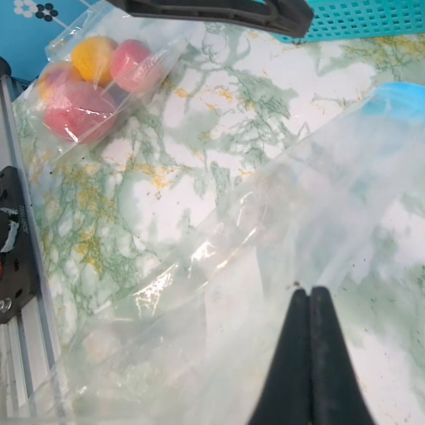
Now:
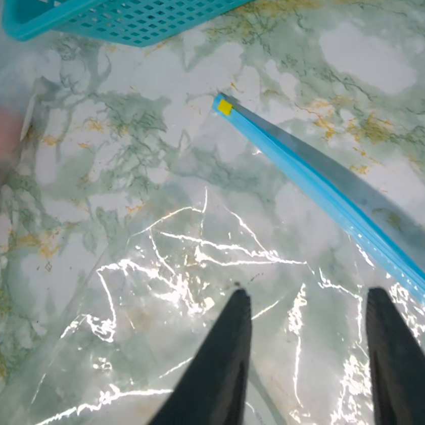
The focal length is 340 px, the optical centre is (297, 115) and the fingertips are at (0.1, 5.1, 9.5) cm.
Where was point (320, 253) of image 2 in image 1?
[411, 266]
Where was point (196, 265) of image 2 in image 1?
[297, 239]
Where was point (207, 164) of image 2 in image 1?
[322, 158]
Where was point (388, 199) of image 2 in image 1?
out of view
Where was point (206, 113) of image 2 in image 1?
[329, 115]
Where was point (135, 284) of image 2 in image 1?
[236, 236]
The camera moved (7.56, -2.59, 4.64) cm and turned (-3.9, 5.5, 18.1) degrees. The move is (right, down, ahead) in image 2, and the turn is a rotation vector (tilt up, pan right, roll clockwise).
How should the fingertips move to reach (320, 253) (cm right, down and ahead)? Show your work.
Match in image 1: (411, 266)
Lens distortion: small
Without the rotation = (411, 266) rotated by (3.9, -5.5, -18.1) degrees = (409, 200)
Disparity in x = 409 - 320 = 89 px
Pixels from centre = 409 - 297 = 112 px
Depth = (focal length * move right - pixels from centre * move ahead) / disparity = (340 * 7.56 - 112 * 4.64) / 89 = (2570.4 - 519.68) / 89 = 2050.72 / 89 = 23.0 cm
Right of the camera ≈ 1.5 cm
Down from the camera ≈ 8.8 cm
Offset = (right, down, depth) - fingertips = (1.5, 8.8, 23.0) - (0.1, 5.1, 9.5) = (1.4, 3.7, 13.5) cm
Would closing now pinch that exact spot? no
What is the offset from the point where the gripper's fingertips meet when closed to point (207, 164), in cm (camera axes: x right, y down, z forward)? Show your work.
Match in image 1: (322, 158)
Lens distortion: small
Without the rotation = (322, 158) rotated by (3.9, -5.5, -18.1) degrees = (298, 130)
Disparity in x = 298 - 207 = 91 px
Pixels from centre = 298 - 297 = 1 px
Depth = (focal length * move right - pixels from centre * move ahead) / disparity = (340 * 7.56 - 1 * 4.64) / 91 = (2570.4 - 4.64) / 91 = 2565.76 / 91 = 28.2 cm
Right of the camera ≈ -7.5 cm
Down from the camera ≈ 3.8 cm
Offset = (right, down, depth) - fingertips = (-7.5, 3.8, 28.2) - (0.1, 5.1, 9.5) = (-7.6, -1.3, 18.7) cm
Would closing now pinch that exact spot? no
